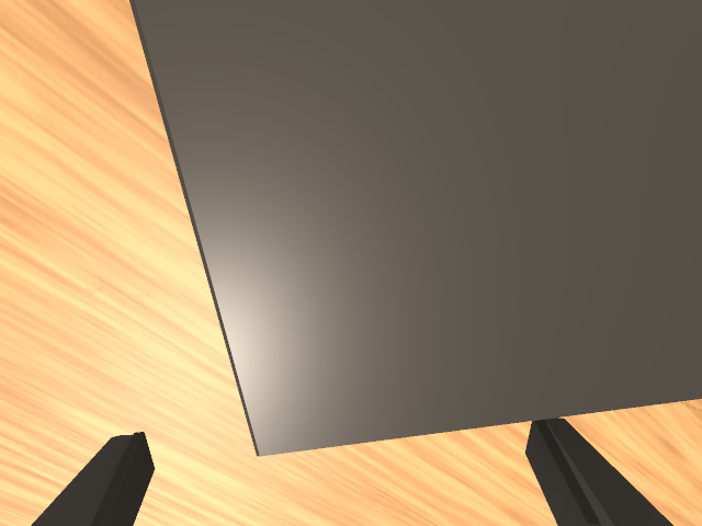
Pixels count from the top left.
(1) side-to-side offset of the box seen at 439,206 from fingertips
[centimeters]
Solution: 1.3 cm to the right.
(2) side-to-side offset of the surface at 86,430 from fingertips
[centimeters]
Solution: 6.0 cm to the left.
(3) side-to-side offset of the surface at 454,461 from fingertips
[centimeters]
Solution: 3.0 cm to the right.
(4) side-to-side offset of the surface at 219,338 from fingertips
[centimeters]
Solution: 2.6 cm to the left.
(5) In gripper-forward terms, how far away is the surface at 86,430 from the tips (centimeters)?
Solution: 1.3 cm.
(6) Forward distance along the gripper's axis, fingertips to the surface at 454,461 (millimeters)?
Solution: 15 mm.
